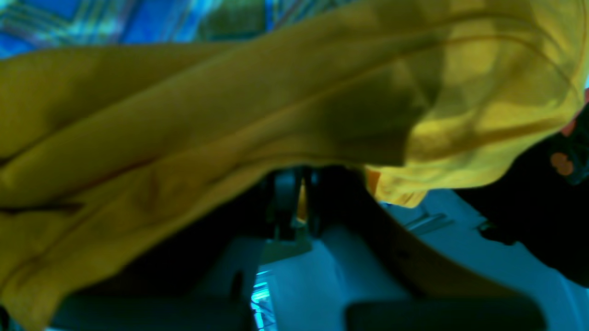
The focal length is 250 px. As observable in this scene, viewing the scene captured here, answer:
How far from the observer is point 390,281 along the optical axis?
0.169 feet

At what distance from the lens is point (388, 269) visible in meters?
0.053

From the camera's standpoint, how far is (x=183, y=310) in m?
0.038

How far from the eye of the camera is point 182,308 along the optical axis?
1.49 inches

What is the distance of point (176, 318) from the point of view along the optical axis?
0.037m

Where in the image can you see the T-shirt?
(207, 115)

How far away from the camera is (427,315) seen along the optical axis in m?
0.038
